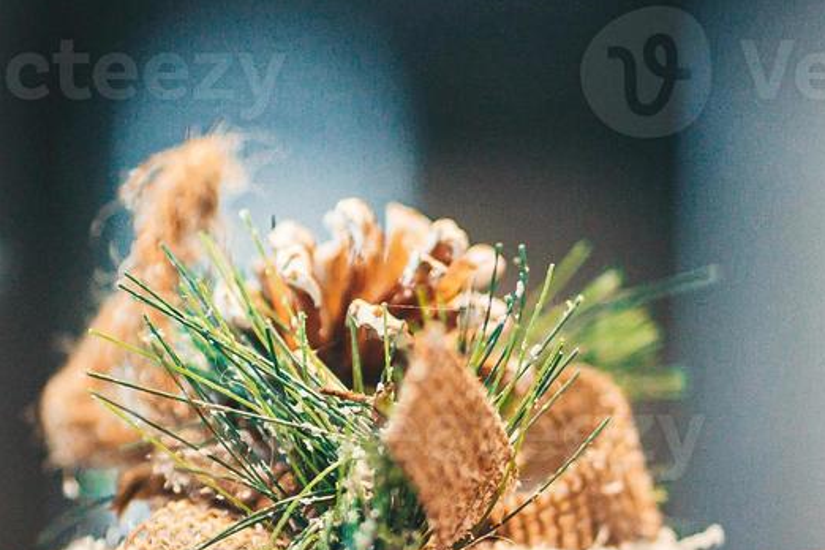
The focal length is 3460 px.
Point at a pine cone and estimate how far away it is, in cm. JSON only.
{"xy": [375, 282], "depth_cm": 53.6}
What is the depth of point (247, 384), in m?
0.517
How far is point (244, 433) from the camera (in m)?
0.527
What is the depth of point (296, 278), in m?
0.531
